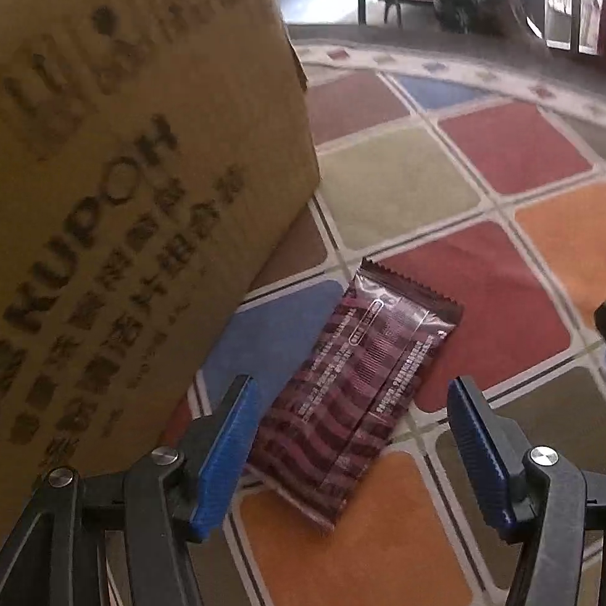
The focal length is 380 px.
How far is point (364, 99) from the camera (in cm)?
21.6
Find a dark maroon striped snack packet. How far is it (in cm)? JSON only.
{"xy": [328, 424], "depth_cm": 12.3}
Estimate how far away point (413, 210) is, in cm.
17.0
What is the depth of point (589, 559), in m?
0.090
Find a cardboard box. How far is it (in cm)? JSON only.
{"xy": [92, 157], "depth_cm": 6.9}
